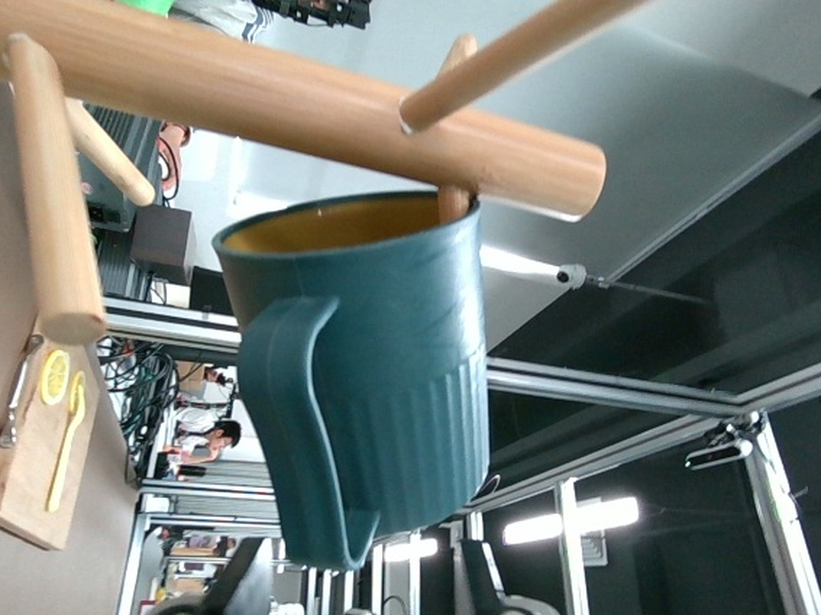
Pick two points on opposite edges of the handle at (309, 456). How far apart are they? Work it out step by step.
True span ≈ 7.0 cm
Edges: (280, 301), (331, 567)
Span in pixels = √((331 − 280)² + (567 − 301)²) = 271 px
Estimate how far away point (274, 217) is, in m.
0.173
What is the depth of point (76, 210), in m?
0.108
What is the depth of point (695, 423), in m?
1.171
